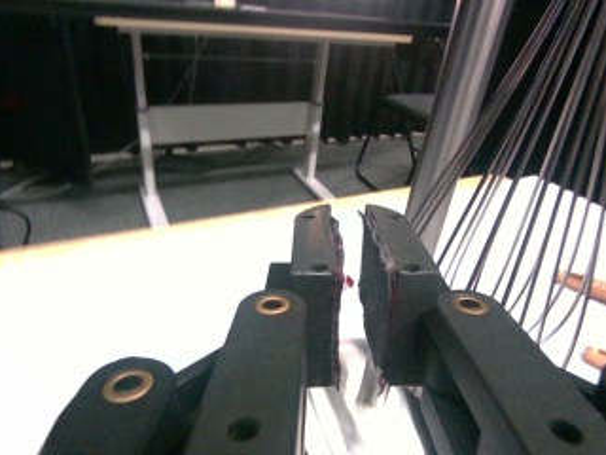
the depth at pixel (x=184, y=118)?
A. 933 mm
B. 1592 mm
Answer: B
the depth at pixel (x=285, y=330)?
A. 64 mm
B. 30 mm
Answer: A
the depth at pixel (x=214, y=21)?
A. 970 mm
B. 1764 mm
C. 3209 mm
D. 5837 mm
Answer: A
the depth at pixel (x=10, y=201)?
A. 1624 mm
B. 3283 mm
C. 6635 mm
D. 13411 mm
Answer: A
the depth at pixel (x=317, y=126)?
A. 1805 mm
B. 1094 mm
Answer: A
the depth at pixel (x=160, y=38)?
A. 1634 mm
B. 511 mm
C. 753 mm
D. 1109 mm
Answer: A
